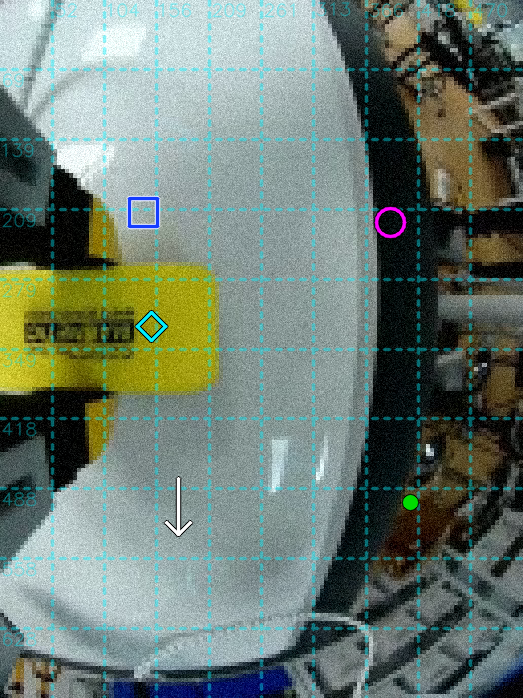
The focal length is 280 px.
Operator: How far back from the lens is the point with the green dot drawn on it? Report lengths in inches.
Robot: 58.3
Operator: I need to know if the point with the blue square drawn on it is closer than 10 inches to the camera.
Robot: Yes.
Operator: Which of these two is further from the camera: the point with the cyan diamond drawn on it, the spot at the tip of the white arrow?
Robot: spot at the tip of the white arrow
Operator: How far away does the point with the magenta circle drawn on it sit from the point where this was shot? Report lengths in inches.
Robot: 6.5
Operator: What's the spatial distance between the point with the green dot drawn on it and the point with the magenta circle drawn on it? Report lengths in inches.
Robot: 76.7
